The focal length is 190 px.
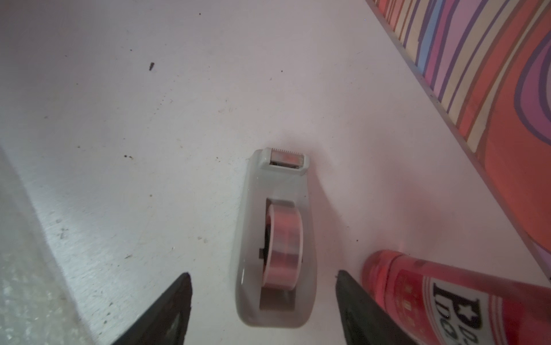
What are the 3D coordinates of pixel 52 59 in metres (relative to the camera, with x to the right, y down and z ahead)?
(-0.191, -0.094, 0.170)

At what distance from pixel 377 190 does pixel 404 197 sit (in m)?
0.033

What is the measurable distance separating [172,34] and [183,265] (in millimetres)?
206

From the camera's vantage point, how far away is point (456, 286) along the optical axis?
0.109 m

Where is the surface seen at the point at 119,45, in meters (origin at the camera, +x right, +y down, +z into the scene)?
(-0.141, -0.113, 0.183)

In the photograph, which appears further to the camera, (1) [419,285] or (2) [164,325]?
(1) [419,285]

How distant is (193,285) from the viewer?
0.082 m

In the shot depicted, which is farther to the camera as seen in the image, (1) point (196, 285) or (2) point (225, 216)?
(2) point (225, 216)

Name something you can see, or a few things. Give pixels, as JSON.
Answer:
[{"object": "grey tape dispenser", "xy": [277, 239]}]

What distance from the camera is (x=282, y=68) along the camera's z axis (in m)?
0.211

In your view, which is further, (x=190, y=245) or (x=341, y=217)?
(x=341, y=217)

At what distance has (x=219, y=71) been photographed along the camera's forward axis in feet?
0.646

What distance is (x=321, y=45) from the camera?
228 mm

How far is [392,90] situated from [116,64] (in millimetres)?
300

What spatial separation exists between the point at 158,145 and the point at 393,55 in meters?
0.295

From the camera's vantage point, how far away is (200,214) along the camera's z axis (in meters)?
0.169

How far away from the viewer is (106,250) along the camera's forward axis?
0.152 metres

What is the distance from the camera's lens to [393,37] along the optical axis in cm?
25.6
